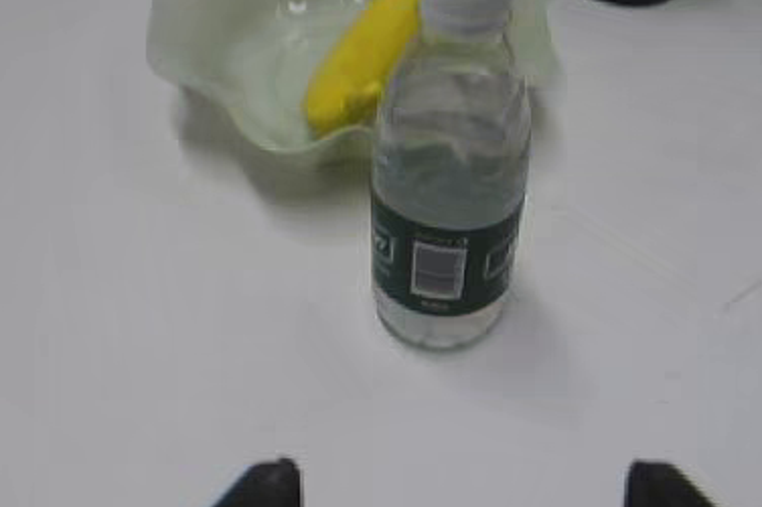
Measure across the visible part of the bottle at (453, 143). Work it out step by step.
Physical size ≈ 5.6 cm
Opposite edges: (374, 139), (530, 148)
Size in the image = √((530 − 374)² + (148 − 139)²) = 156 px
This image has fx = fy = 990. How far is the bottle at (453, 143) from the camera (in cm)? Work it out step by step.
Depth = focal length × physical size / size in the image = 990 × 5.6 / 156 = 35.5 cm
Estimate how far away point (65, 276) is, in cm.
44.1
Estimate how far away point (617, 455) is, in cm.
39.5
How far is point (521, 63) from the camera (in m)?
0.489
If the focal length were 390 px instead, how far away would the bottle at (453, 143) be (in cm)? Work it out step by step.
Depth = focal length × physical size / size in the image = 390 × 5.6 / 156 = 14.0 cm
